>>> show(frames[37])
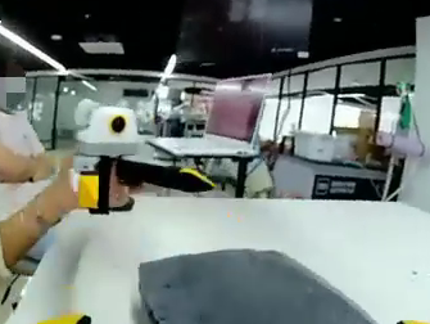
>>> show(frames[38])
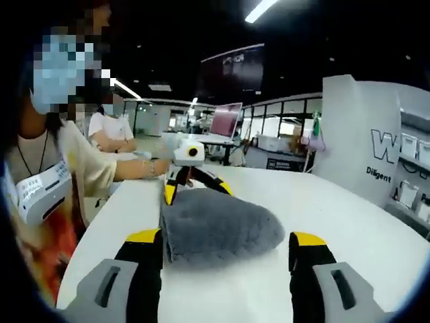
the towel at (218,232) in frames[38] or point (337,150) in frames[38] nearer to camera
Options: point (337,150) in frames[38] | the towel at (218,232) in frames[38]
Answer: the towel at (218,232) in frames[38]
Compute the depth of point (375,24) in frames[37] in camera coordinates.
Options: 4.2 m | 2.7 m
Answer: 2.7 m
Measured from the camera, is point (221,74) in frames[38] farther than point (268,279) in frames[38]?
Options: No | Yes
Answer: Yes
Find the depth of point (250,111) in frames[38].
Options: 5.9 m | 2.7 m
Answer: 5.9 m
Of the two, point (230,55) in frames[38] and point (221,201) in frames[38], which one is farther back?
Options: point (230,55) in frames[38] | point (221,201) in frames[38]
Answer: point (230,55) in frames[38]
